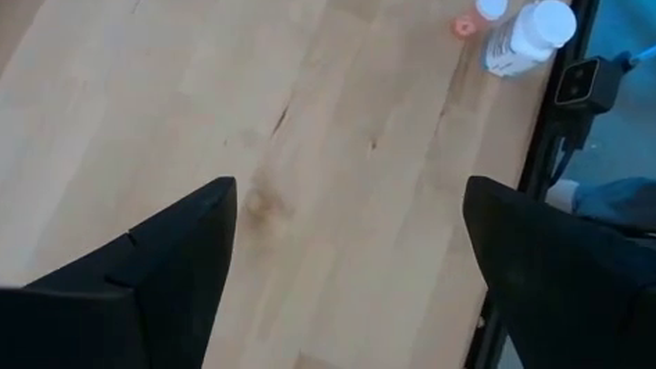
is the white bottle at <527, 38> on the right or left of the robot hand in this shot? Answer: right
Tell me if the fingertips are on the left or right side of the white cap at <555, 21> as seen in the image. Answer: left
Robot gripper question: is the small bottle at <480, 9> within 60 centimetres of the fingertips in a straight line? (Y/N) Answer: Y
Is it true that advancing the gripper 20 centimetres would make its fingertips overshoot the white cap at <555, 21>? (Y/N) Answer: N
